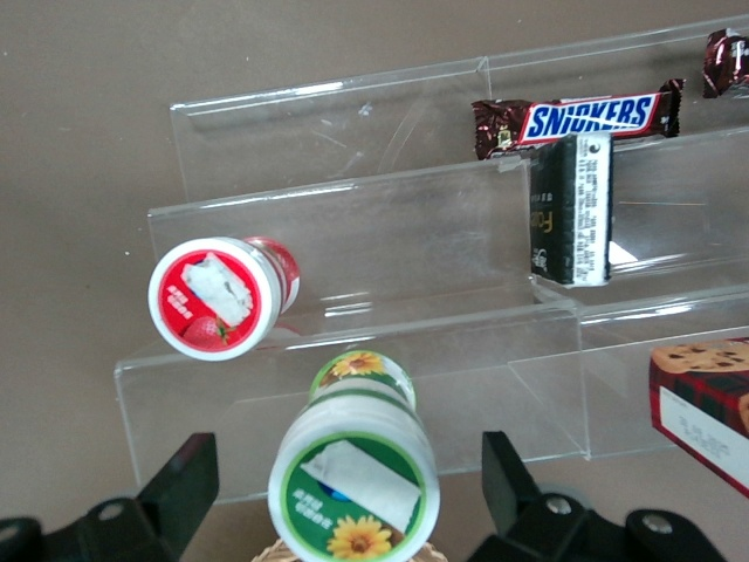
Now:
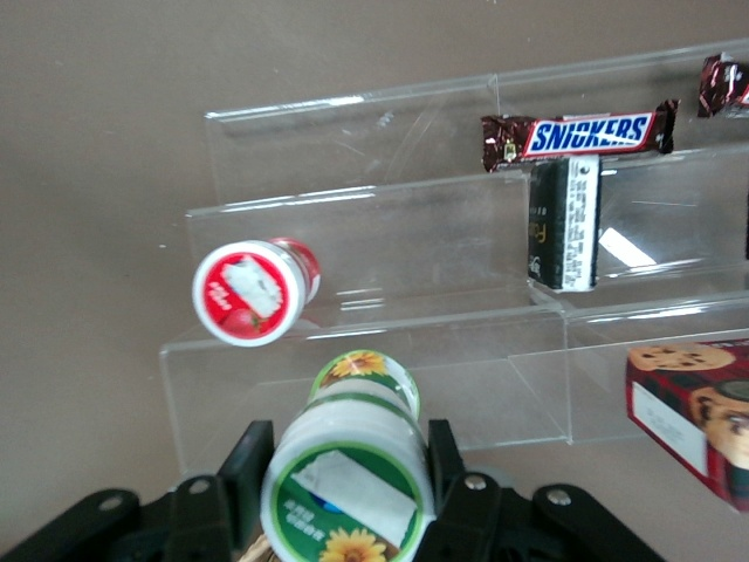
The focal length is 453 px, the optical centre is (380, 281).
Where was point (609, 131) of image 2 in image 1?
[610, 114]
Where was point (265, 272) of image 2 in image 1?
[231, 272]
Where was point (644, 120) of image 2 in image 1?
[648, 100]
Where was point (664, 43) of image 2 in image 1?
[663, 21]
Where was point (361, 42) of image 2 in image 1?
[339, 25]
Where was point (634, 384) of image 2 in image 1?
[662, 389]
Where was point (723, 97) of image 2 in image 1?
[731, 75]
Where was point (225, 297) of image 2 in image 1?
[185, 304]
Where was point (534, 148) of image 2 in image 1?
[530, 134]
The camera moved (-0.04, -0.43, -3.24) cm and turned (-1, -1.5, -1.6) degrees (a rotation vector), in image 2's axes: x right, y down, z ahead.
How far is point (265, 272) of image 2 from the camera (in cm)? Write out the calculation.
In image 1: (231, 272)
Lens distortion: small
Corrected for the turn = (231, 272) rotated by (1, 1.5, 1.6) degrees = (244, 260)
Disparity in x = 244 - 265 = -21 px
Pixels from centre = 244 - 380 = -136 px
Depth = (focal length * move right - pixels from centre * move ahead) / disparity = (453 * (-0.04) - (-136) * (-3.24)) / (-21) = (-18.12 - 440.64) / (-21) = -458.76 / (-21) = 21.8 cm
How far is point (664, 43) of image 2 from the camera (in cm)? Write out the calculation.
In image 1: (663, 21)
Lens distortion: small
Corrected for the turn = (663, 21) rotated by (1, 1.5, 1.6) degrees = (690, 14)
Disparity in y = 14 - 43 = -29 px
Pixels from centre = 14 - 281 = -267 px
Depth = (focal length * move down - pixels from centre * move ahead) / disparity = (453 * (-0.43) - (-267) * (-3.24)) / (-29) = (-194.79 - 865.08) / (-29) = -1059.87 / (-29) = 36.5 cm
